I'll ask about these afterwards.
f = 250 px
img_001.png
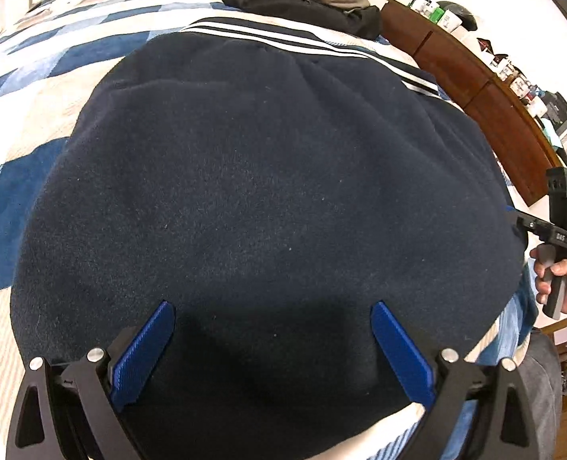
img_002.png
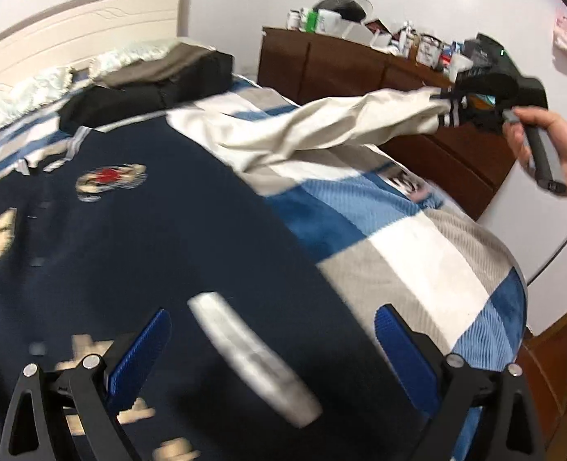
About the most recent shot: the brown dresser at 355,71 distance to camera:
763 mm
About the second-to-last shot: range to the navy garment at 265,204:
136 mm
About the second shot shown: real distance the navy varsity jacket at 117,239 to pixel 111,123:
466 mm
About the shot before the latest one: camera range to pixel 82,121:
121 mm
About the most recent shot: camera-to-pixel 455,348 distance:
206 mm
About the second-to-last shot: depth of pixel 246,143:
147 mm
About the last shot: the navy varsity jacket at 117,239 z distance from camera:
230 mm
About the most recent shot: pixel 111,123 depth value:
492 mm
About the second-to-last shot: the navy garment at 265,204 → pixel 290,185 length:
21 mm
